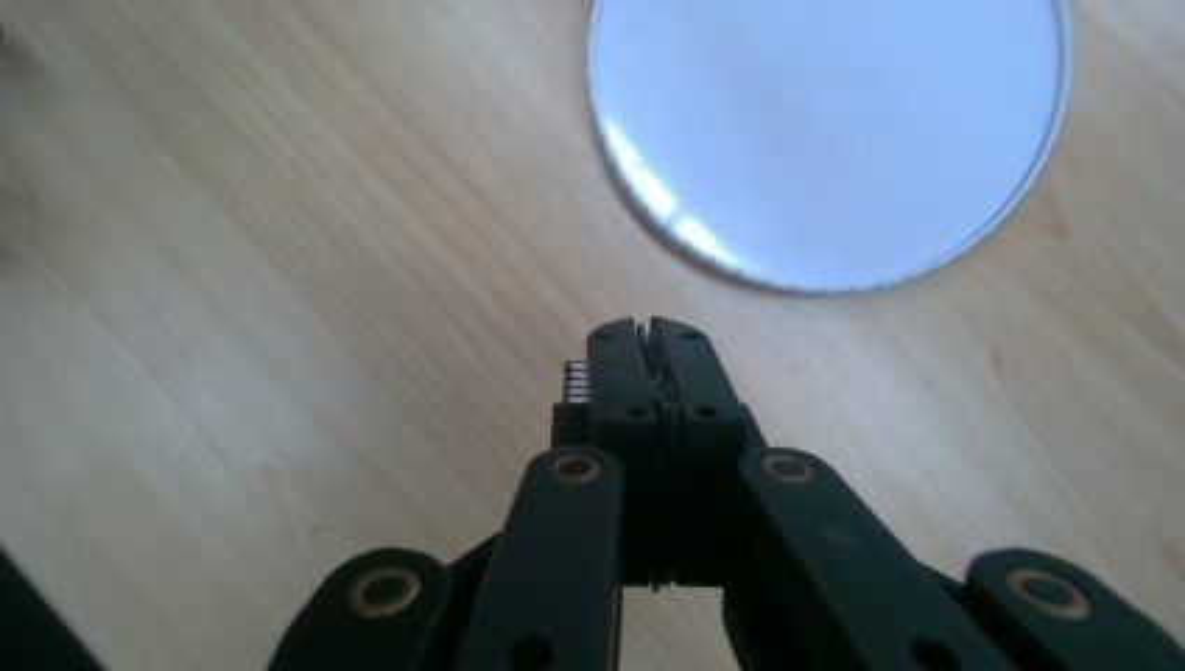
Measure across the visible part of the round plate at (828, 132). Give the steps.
Physical size ≈ 15.9 cm
Edge pixels: (605, 145), (1049, 145)
Apparent size = 1049 - 605 = 444 px
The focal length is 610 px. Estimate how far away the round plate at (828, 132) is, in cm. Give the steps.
Distance from the camera = focal length × physical size / apparent size = 610 × 15.9 / 444 = 21.8 cm
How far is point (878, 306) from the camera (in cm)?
22.3
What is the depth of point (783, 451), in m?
0.078
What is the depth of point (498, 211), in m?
0.230
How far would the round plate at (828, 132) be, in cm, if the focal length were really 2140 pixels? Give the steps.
Distance from the camera = focal length × physical size / apparent size = 2140 × 15.9 / 444 = 76.6 cm
